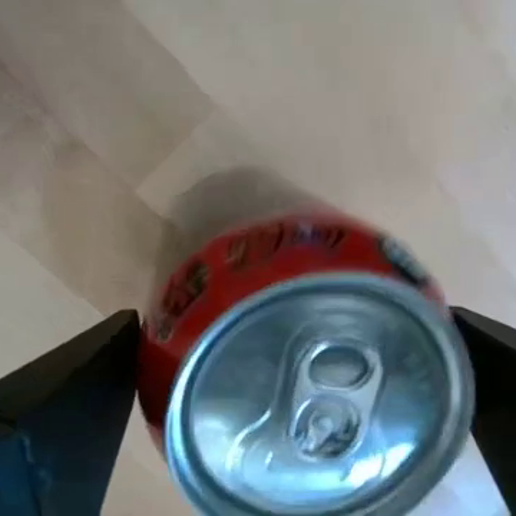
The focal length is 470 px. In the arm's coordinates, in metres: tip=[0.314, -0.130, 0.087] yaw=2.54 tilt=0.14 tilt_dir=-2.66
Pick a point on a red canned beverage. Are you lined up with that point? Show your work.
Red canned beverage: pixel (307, 387)
Spot straight below the gripper: (294, 338)
Error right in the image ~ -0.001 m
Error up in the image ~ 0.000 m
Image right, in the arm's axes = (cos(yaw), sin(yaw)) = (cos(2.54), sin(2.54)) = (-0.824, 0.566)
Image up, in the arm's axes = (-sin(yaw), cos(yaw)) = (-0.566, -0.824)
Move = error right * image right + error up * image up = -0.001 * (-0.824, 0.566) + 0.000 * (-0.566, -0.824) = (0.001, -0.001) m
Goal = tip + move = (0.314, -0.130) + (0.001, -0.001) = (0.315, -0.131) m
Length of the move = sqrt(0.001**2 + (-0.001)**2) = 0.001 m
Lined up (within 0.02 m)? 0.001 < 0.02, so yes
